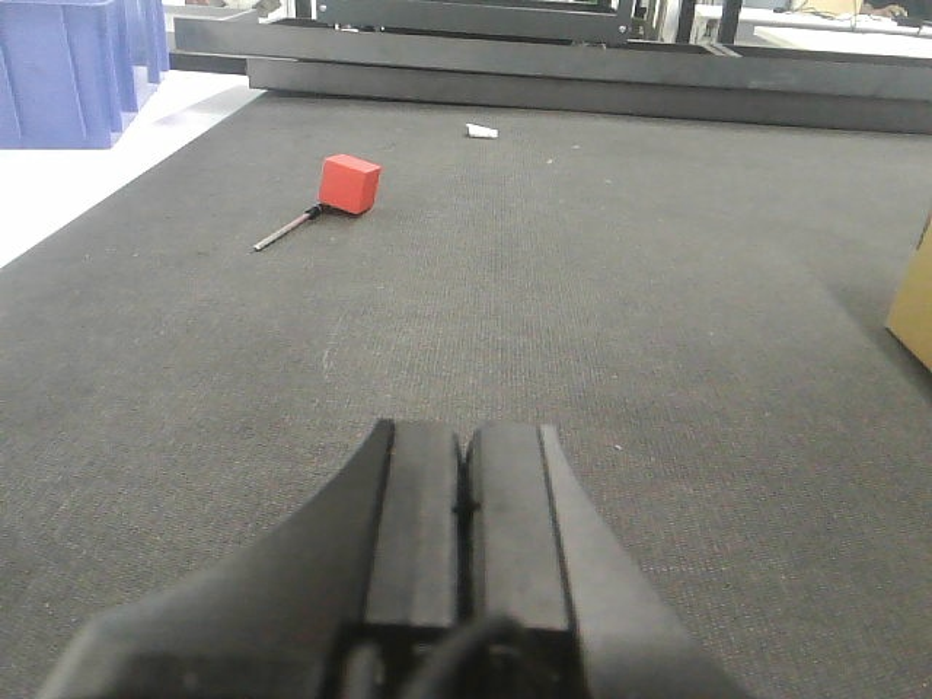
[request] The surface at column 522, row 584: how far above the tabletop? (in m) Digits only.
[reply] 0.142
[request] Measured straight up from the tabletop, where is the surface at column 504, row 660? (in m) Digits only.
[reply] 0.143
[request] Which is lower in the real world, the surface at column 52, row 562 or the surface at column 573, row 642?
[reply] surface at column 52, row 562
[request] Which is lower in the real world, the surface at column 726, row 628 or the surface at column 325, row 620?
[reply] surface at column 726, row 628
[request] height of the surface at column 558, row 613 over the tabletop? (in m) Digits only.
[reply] 0.144
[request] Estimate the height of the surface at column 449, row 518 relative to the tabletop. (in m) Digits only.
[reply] 0.140
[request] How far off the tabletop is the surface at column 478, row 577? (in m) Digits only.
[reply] 0.142
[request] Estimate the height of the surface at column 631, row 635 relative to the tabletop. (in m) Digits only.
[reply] 0.146
